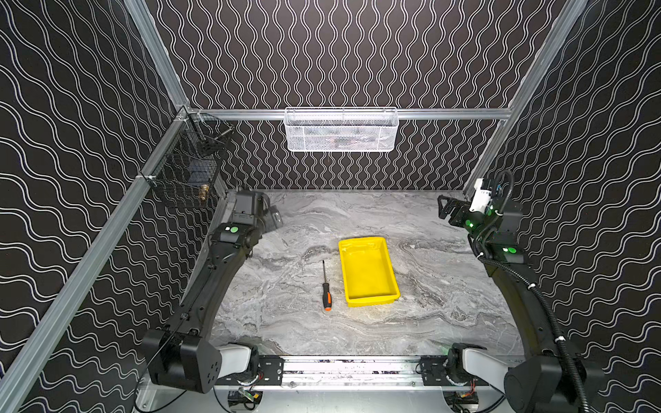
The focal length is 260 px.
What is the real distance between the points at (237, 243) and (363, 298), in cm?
48.2
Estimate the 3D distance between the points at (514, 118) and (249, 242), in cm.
102.4
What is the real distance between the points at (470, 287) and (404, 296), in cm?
24.2
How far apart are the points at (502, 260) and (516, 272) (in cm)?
3.3
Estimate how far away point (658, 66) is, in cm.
51.9
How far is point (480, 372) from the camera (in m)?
0.587
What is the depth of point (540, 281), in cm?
81.9
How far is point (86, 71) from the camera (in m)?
0.563
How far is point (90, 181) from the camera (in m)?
0.576
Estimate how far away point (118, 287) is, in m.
0.656
